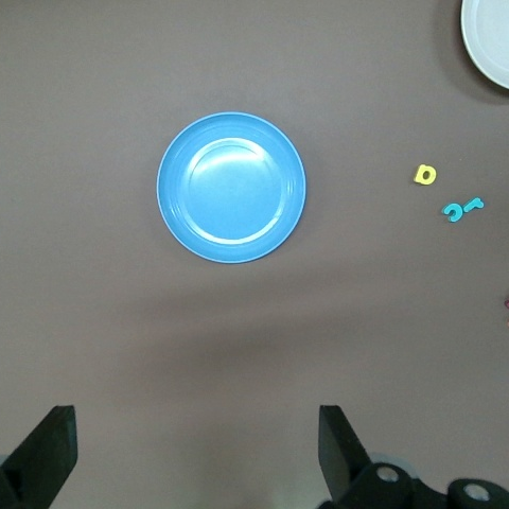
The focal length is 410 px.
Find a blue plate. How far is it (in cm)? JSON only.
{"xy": [232, 180], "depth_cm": 56.1}
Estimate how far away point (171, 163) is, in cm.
55.1
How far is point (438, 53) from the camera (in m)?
0.527
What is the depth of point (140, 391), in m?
0.628
